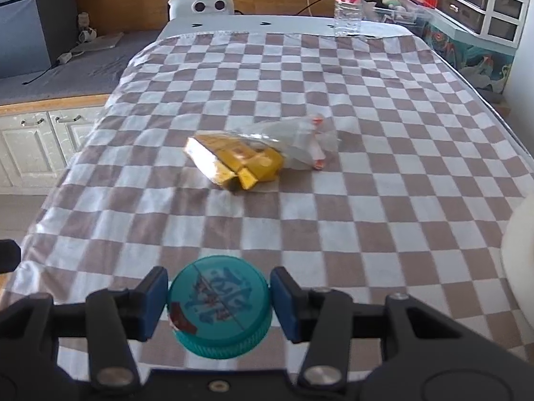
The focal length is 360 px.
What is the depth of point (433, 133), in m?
0.457
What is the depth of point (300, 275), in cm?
30.1
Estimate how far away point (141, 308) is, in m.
0.102
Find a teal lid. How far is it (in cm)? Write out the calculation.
Position in the image: (220, 311)
Opposite edges: (169, 314), (270, 300)
Size in pixels = √((270 − 169)² + (314 − 300)²) = 102 px
Actual size ≈ 3.7 cm
Depth = focal length × actual size / size in pixels = 360 × 3.7 / 102 = 13.1 cm
